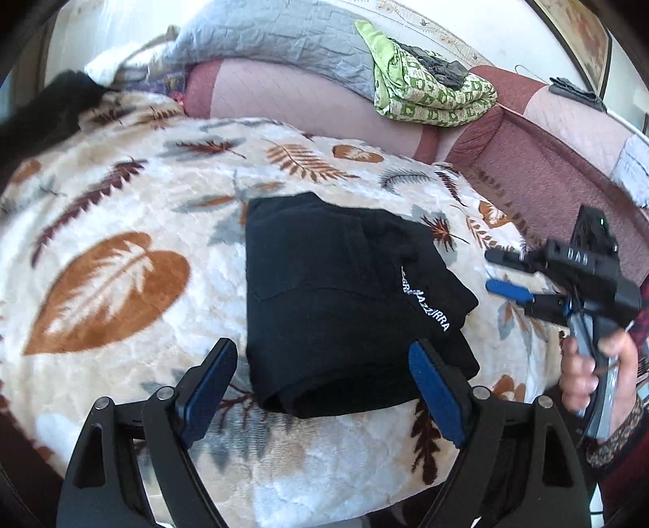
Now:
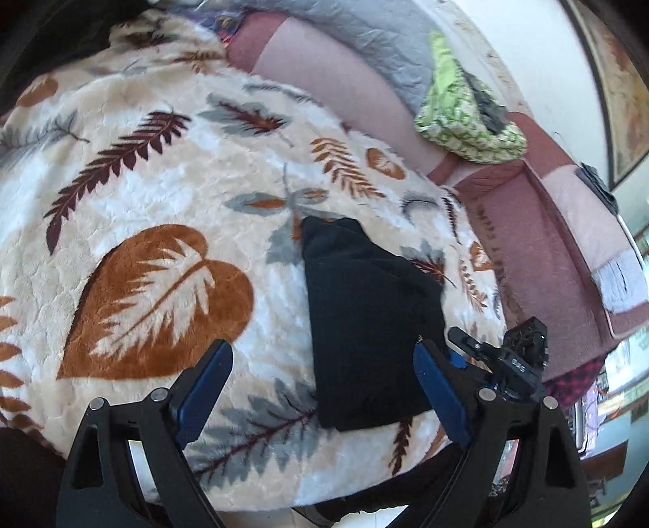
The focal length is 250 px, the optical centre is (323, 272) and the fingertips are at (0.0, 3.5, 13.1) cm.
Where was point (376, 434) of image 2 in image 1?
[372, 422]
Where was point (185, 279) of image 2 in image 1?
[127, 268]
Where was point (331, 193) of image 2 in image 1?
[288, 183]
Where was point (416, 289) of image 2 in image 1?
[394, 230]
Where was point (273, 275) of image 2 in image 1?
[214, 254]
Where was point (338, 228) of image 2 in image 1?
[287, 198]
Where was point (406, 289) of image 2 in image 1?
[377, 230]
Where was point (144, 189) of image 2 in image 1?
[105, 215]
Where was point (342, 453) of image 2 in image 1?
[316, 451]
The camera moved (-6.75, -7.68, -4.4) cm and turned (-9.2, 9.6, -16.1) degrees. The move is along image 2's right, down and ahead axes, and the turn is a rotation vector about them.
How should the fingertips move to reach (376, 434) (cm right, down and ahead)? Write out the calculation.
Match in image 1: (372, 422)
Lens distortion: too large to triangulate
Depth by eye ≈ 19.9 cm
Right of the camera ≈ 5.1 cm
Down from the camera ≈ 15.5 cm
Offset = (right, down, depth) − fingertips = (5.1, 15.5, 19.9) − (0.0, 3.5, 13.1) = (5.1, 12.0, 6.8) cm
Between the fingers? no
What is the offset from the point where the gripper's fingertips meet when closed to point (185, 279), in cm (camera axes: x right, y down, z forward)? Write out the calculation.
Match in image 1: (127, 268)
Lens distortion: too large to triangulate
Depth by eye ≈ 16.5 cm
Right of the camera ≈ -10.1 cm
Down from the camera ≈ 0.5 cm
Offset = (right, down, depth) − fingertips = (-10.1, 0.5, 16.5) − (0.0, 3.5, 13.1) = (-10.1, -3.0, 3.4) cm
Between the fingers? no
